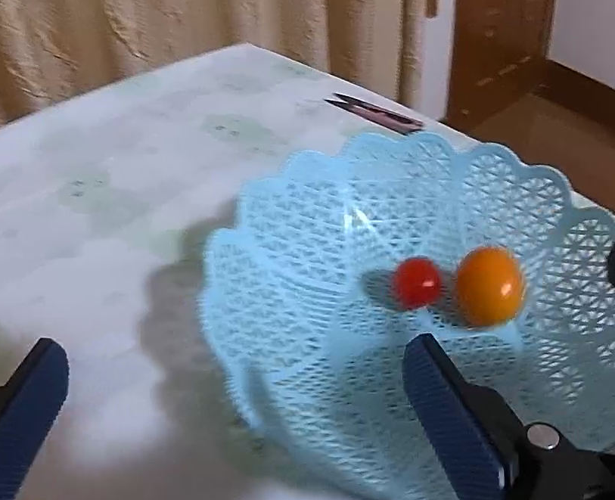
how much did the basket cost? Can't tell from a photo.
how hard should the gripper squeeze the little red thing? Very lightly, it may squash.
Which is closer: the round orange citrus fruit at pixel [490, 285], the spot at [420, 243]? round orange citrus fruit at pixel [490, 285]
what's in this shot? A light blue openwork basket holding a small red round item and a larger orange one, on a pale patterned table surface with dark gripper fingers in front.
